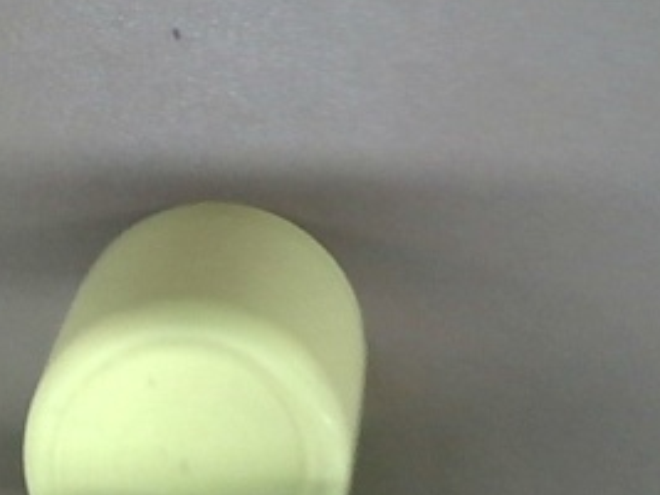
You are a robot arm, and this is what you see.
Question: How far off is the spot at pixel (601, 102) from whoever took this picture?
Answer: Around 24.1 centimeters

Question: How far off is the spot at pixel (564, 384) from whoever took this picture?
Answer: Around 25.0 centimeters

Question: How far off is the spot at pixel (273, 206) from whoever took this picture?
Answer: Around 24.1 centimeters

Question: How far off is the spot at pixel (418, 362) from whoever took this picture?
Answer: Around 24.8 centimeters

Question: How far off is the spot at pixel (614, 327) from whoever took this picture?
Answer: Around 24.9 centimeters

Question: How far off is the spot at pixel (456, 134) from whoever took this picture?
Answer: Around 24.1 centimeters

